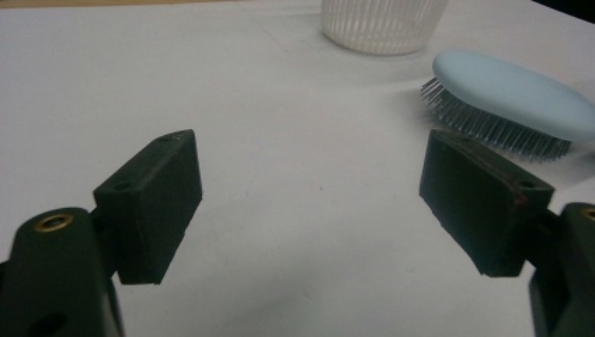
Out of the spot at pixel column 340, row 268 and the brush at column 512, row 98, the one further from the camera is the brush at column 512, row 98.
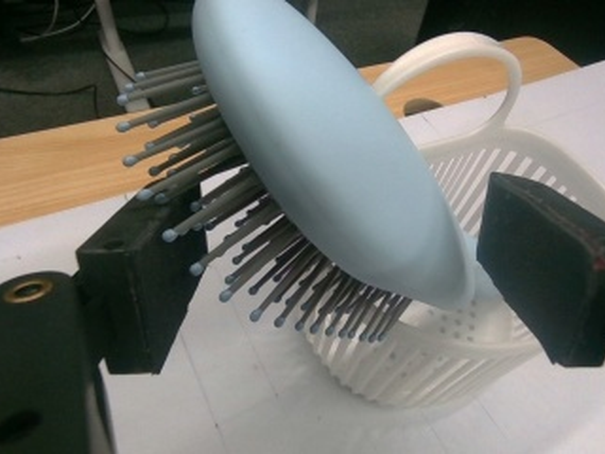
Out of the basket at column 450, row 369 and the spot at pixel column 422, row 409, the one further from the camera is the spot at pixel column 422, row 409.
